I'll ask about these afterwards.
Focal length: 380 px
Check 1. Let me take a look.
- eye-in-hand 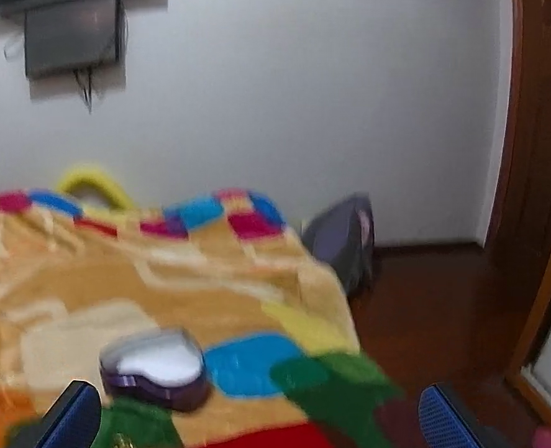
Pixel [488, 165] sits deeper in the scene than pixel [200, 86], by 0.47 m.
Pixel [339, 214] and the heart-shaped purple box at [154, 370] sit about 1.36 m from each other.
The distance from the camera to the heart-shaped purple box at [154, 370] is 0.32 m.
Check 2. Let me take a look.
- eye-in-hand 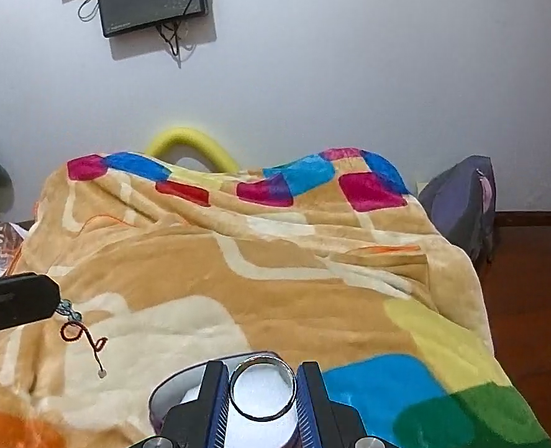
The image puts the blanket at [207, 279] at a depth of 0.38 m.
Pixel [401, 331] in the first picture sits 1.39 m from the camera.
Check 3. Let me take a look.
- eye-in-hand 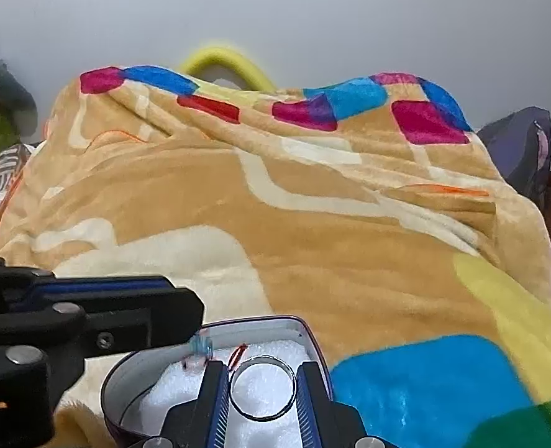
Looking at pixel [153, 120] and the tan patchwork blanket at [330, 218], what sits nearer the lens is the tan patchwork blanket at [330, 218].
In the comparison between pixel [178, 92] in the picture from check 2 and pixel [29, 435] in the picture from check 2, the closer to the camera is pixel [29, 435] in the picture from check 2.
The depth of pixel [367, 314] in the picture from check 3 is 0.21 m.
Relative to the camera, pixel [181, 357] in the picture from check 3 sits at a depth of 0.17 m.
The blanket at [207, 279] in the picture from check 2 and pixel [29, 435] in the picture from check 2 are 0.23 m apart.
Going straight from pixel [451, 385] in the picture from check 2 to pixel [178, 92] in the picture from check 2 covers 1.40 m.
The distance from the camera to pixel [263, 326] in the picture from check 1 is 0.43 m.
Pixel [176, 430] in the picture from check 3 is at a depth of 0.08 m.
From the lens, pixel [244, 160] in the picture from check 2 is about 1.52 m away.
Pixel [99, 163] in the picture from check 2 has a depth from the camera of 0.73 m.
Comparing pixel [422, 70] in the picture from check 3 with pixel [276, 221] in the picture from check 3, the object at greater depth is pixel [422, 70] in the picture from check 3.
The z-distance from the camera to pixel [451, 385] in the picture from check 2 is 0.25 m.
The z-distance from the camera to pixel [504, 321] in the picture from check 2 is 1.09 m.
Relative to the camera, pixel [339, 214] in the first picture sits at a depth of 1.61 m.
